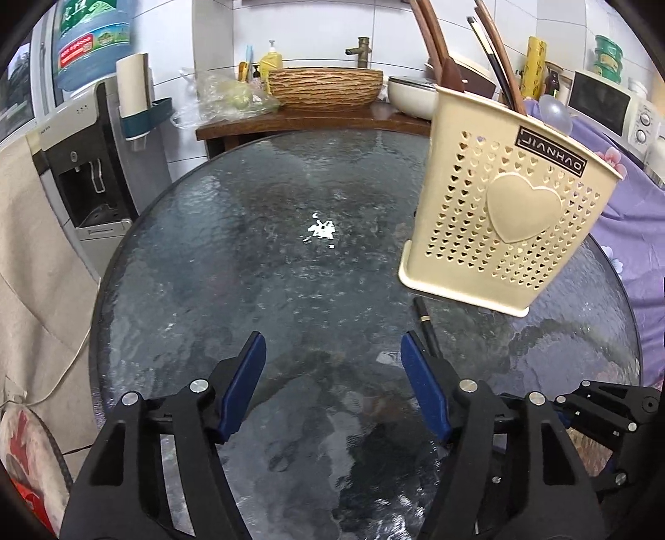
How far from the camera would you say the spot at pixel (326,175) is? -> 35.6 cm
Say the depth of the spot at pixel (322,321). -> 18.6 cm
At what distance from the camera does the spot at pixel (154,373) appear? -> 14.4 cm
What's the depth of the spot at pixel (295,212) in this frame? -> 28.5 cm
